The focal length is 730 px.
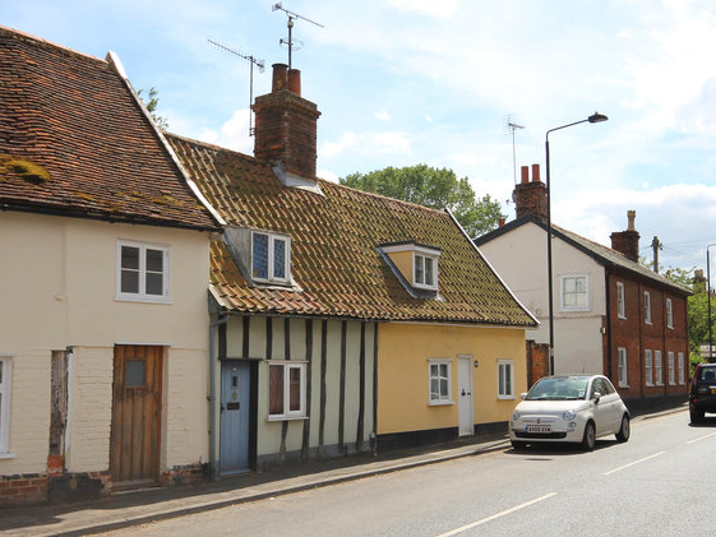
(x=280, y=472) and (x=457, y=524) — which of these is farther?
(x=280, y=472)

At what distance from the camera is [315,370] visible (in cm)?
1508

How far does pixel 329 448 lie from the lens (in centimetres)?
1535

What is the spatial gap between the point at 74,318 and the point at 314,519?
4847 mm

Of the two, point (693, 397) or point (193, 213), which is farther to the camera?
point (693, 397)

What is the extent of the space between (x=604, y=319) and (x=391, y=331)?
15.7 m

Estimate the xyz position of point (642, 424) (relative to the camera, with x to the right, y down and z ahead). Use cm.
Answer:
(967, 530, 2469)

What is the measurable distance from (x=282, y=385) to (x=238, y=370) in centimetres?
118

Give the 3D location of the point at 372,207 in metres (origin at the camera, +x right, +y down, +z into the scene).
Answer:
(0.40, -1.75, 21.00)

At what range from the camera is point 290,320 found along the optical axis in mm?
14546

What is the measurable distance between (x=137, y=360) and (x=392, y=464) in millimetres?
5565

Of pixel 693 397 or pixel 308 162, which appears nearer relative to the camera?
pixel 308 162

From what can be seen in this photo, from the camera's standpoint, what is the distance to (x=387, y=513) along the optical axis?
977 cm

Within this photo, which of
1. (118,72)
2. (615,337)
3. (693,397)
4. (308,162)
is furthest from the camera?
(615,337)

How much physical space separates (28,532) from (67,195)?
196 inches

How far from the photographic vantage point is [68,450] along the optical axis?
10.8 metres

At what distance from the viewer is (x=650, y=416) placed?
92.2ft

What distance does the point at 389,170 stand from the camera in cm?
5475

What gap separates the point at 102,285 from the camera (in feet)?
37.8

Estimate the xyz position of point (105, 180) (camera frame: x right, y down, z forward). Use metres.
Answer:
(-4.22, -1.47, 12.19)

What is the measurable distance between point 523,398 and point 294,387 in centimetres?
649

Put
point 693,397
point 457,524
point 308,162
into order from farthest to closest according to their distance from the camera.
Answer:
point 693,397 > point 308,162 > point 457,524

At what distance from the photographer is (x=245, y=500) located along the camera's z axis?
11063 millimetres
